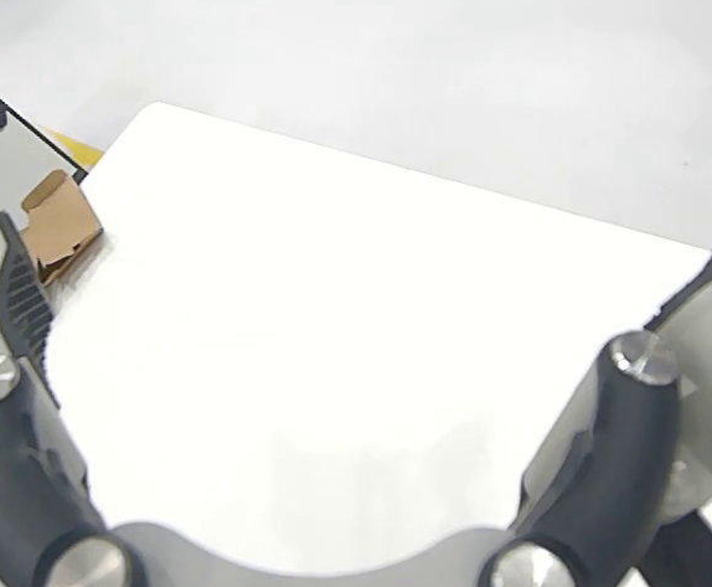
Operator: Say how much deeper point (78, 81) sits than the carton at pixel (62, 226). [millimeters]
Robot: 1678
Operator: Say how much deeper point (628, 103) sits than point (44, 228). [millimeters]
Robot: 442
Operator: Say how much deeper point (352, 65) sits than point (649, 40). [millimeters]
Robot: 429
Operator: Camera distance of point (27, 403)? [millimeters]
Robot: 83
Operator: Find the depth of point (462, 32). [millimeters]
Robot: 1490
